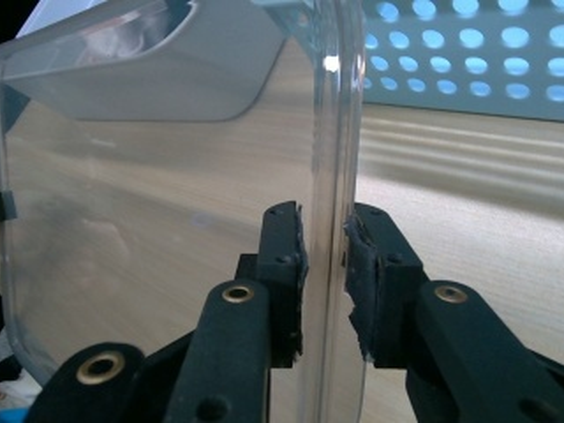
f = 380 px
Which is closer: the surface at x=120, y=277, the surface at x=409, y=321?
Answer: Comparing how far the surface at x=120, y=277 and the surface at x=409, y=321 are from the camera, the nearer is the surface at x=409, y=321.
How far away from the viewer does the surface at x=474, y=196 sit in cm?
Answer: The surface at x=474, y=196 has a depth from the camera of 17.4 cm.
What's the camera depth reading for the surface at x=469, y=210 in cm?
Answer: The estimated depth of the surface at x=469, y=210 from the camera is 17.3 cm.
Tell me the distance from the camera to the surface at x=464, y=81. [cm]
Answer: The distance between the lens and the surface at x=464, y=81 is 17.0 cm.
